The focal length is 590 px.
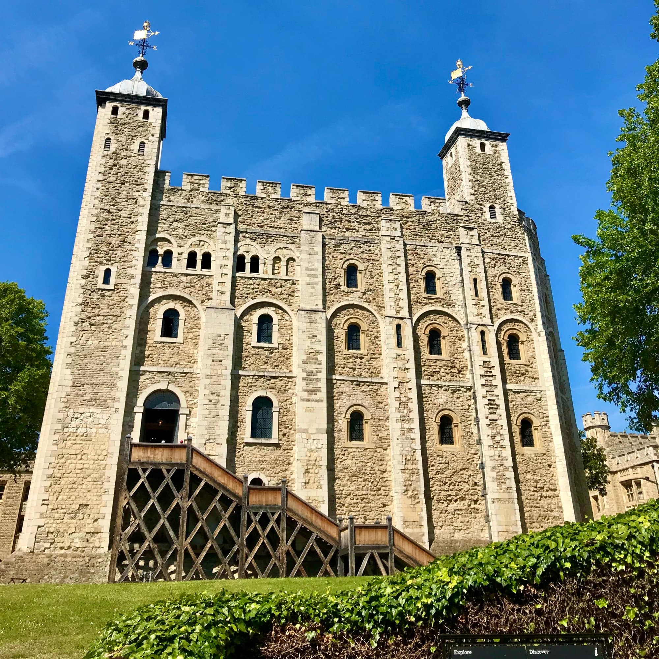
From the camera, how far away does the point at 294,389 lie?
22.2m

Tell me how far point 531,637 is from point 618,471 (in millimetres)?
38764

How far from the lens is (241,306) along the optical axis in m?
23.0

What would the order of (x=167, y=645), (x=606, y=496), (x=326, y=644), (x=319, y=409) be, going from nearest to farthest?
(x=167, y=645) → (x=326, y=644) → (x=319, y=409) → (x=606, y=496)

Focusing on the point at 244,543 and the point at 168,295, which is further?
the point at 168,295

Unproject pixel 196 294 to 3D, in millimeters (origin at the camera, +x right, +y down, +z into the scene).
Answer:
(-5197, -1381, 22844)

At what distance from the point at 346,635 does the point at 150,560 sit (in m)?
12.6

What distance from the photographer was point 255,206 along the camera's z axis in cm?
2497

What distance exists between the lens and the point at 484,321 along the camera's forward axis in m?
25.0

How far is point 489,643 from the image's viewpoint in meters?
5.05

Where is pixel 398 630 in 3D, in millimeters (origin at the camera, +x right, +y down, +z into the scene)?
(867, 3793, 7391)

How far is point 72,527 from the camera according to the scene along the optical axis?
18516 millimetres

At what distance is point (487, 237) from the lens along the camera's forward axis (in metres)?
27.0

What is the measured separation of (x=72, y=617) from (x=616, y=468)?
3741 cm

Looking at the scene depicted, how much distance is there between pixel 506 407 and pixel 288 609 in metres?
18.2

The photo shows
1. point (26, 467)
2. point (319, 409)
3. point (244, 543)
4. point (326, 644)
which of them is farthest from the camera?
point (26, 467)

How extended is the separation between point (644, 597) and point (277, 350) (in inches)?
654

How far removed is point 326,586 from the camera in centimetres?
1295

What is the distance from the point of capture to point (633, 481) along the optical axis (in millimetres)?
37375

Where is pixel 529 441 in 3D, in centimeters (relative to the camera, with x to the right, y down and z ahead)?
(810, 455, 2373)

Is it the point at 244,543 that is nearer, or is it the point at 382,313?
the point at 244,543

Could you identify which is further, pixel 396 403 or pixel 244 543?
pixel 396 403

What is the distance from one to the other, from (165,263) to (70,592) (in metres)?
13.3
